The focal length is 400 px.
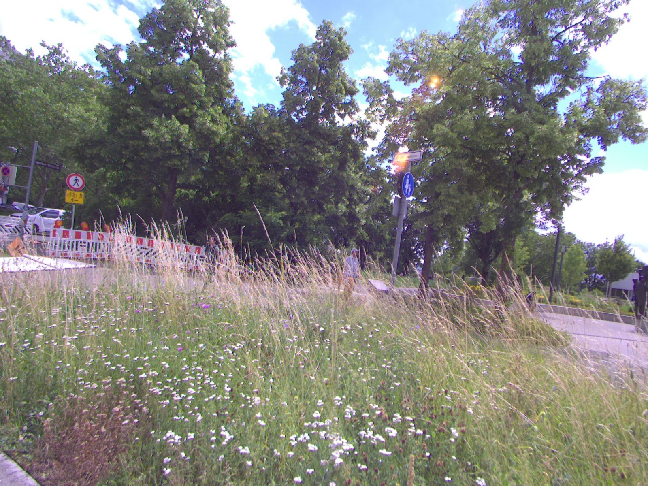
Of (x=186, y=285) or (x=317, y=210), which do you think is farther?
(x=317, y=210)

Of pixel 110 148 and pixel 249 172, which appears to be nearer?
pixel 110 148

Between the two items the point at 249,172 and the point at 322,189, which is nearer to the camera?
the point at 322,189

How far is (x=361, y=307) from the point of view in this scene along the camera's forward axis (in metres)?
5.40

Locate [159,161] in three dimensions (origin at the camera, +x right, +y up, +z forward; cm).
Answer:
(-654, 311, 1637)

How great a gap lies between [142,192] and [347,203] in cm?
962

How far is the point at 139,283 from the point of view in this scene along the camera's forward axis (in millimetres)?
5108

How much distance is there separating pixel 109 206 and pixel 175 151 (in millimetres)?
7874

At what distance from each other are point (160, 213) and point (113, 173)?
3887mm

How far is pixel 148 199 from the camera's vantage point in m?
21.1

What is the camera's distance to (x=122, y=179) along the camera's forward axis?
2124 centimetres

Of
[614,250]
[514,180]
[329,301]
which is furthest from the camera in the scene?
[614,250]

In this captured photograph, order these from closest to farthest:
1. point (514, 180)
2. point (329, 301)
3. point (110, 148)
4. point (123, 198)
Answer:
point (329, 301) → point (514, 180) → point (110, 148) → point (123, 198)

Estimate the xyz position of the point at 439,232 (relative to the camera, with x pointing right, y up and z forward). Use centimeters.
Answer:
(469, 41, 1603)

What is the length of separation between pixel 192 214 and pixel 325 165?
746cm

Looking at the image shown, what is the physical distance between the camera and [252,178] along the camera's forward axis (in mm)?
22054

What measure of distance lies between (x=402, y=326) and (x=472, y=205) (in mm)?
5774

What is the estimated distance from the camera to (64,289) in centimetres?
501

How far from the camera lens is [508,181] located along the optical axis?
443 inches

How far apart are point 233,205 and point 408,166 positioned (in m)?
12.8

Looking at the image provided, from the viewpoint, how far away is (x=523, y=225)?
1151 centimetres

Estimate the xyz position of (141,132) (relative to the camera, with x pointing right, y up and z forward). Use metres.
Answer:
(-7.21, 4.22, 16.36)

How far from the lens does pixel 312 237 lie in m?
21.9
